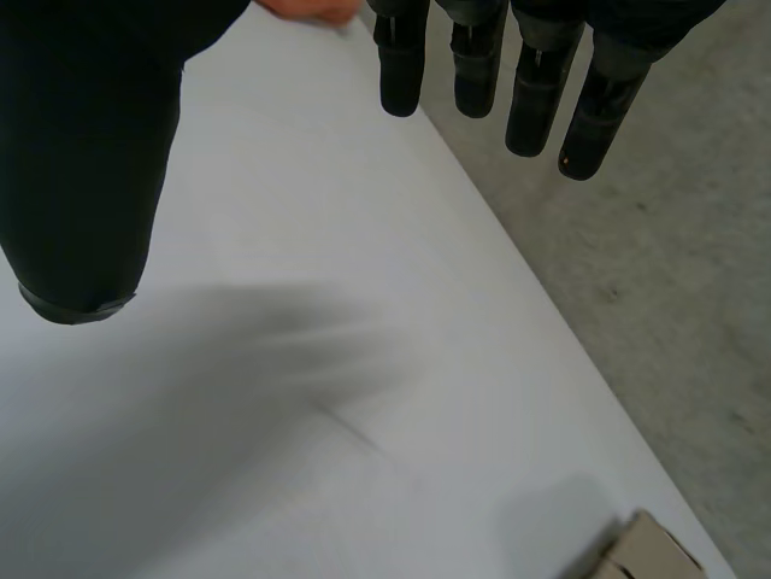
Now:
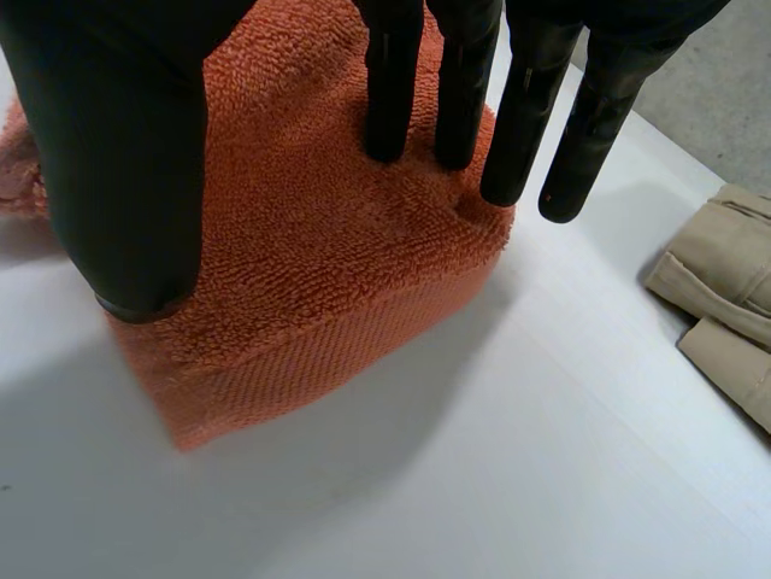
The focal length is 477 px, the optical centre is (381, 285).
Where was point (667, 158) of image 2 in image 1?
[610, 433]
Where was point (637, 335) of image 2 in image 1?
out of view
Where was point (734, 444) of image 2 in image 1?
out of view
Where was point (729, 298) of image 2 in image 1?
out of view
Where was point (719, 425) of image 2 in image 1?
out of view
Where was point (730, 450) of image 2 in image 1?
out of view
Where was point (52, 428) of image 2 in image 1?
out of view
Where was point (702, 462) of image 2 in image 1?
out of view
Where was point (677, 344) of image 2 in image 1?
out of view
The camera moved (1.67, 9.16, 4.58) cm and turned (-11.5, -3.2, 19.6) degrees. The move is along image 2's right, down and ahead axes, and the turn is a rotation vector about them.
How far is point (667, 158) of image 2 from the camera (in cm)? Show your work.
Same point in image 1: (610, 433)
Lens distortion: small
Without the rotation = (610, 433) rotated by (11.5, 3.2, -19.6) degrees = (658, 249)
Shift in y = 249 - 158 = 91 px
Pixels from centre = 249 - 285 = -36 px
Depth = (focal length * move down - pixels from centre * move ahead) / shift = (477 * 9.16 - (-36) * 4.58) / 91 = (4369.32 - (-164.88)) / 91 = 4534.2 / 91 = 49.8 cm
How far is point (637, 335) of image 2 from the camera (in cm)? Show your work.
Same point in image 1: out of view, so can't triangulate
Depth: about 20.6 cm
